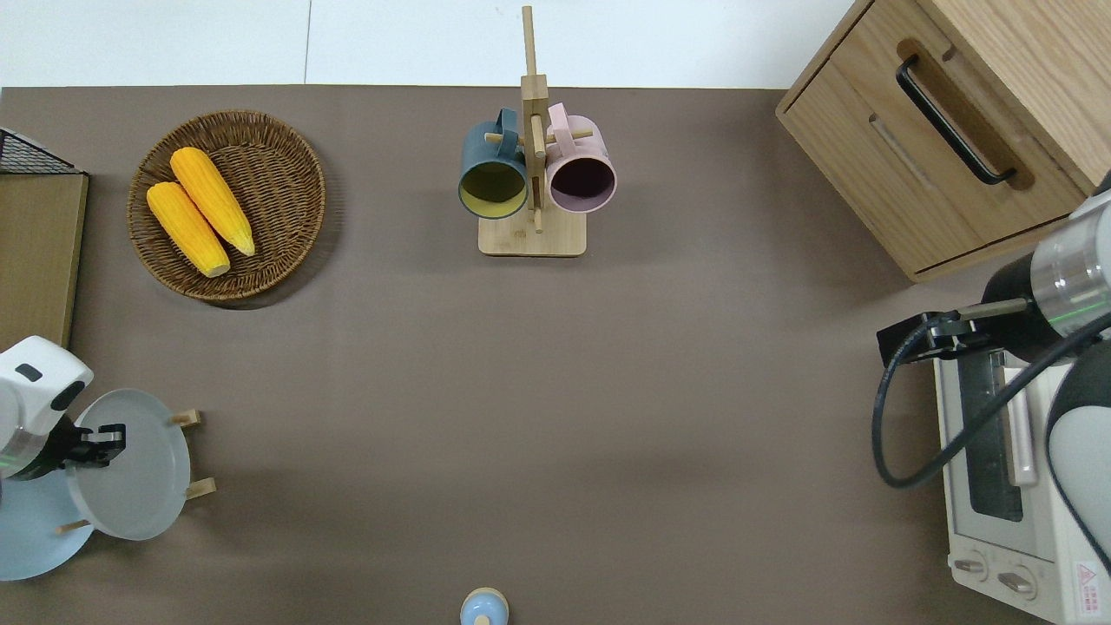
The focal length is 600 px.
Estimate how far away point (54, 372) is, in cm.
54.4
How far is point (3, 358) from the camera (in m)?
0.539
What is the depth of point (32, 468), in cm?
55.9
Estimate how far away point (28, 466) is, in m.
0.553
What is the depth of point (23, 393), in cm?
52.6
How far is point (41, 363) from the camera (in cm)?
54.5
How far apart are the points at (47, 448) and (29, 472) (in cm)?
2.8
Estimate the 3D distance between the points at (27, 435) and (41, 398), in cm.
3.2
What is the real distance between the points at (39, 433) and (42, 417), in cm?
1.6
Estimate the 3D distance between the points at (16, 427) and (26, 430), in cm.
1.3
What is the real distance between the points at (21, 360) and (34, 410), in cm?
5.3
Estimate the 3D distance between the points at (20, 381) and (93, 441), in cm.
11.8
